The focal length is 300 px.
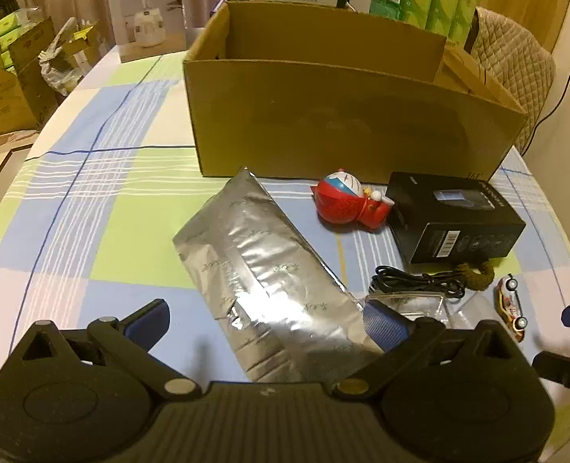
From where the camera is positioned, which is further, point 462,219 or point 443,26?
point 443,26

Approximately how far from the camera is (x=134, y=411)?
46 mm

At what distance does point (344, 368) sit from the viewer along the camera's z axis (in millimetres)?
161

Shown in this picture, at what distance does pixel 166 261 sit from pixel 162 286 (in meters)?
0.023

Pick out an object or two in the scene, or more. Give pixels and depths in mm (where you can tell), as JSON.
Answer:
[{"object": "coiled black cable", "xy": [414, 282]}, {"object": "open cardboard box", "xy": [334, 118], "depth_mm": 230}, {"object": "silver foil pouch", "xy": [263, 273], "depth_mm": 186}, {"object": "checked tablecloth", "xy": [77, 201], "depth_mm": 257}, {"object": "black carton", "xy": [455, 221], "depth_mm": 206}]

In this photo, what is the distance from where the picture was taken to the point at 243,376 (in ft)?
0.609

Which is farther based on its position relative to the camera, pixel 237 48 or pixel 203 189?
pixel 237 48

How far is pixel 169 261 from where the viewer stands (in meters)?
0.231

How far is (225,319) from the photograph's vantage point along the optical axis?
0.177m

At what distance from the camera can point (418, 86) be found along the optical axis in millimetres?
198

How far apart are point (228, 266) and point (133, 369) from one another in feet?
0.428

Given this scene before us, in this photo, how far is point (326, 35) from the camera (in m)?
0.341

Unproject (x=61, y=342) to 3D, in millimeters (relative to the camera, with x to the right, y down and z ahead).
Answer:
(-65, 33, 64)

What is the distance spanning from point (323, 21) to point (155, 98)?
0.854 feet

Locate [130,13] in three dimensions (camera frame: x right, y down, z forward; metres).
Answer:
(-0.265, -0.386, 0.361)

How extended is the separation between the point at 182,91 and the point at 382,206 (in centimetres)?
32.5

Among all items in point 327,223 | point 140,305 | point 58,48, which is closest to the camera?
point 140,305

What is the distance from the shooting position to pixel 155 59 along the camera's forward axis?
1.463ft
